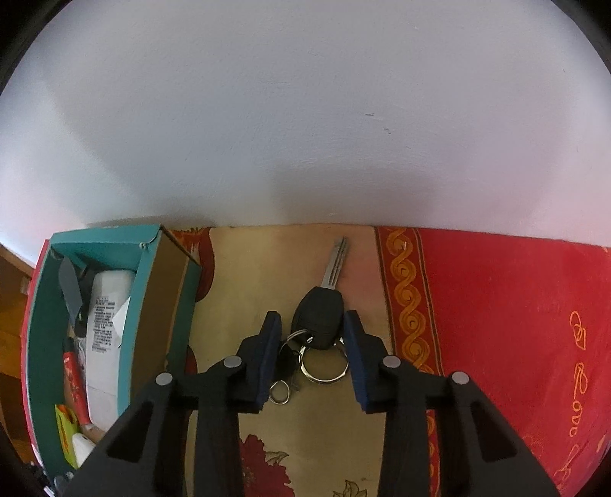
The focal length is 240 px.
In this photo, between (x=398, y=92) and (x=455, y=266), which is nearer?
(x=398, y=92)

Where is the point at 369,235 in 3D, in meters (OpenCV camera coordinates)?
(0.034, -0.012, 0.133)

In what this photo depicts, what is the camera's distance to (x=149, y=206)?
5.38 inches

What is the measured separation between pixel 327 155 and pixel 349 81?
3.8 cm

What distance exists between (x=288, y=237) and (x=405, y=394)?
0.104m

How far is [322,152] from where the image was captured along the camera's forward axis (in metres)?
0.097

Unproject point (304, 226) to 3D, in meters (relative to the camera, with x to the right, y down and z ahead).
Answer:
(-0.004, -0.018, 0.140)

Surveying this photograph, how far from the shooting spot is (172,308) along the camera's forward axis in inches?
3.64

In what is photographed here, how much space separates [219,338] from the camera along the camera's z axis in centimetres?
11.5

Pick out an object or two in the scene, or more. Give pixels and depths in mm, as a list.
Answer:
- white wall [306, 114]: 80 mm

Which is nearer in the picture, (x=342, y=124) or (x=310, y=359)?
(x=342, y=124)

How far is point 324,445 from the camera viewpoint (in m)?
0.088

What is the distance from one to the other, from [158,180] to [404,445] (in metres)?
0.164

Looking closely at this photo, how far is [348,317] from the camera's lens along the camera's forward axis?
10.4 cm

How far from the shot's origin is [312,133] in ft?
0.289

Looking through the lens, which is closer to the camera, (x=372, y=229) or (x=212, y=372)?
(x=212, y=372)

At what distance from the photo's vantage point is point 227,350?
113 millimetres
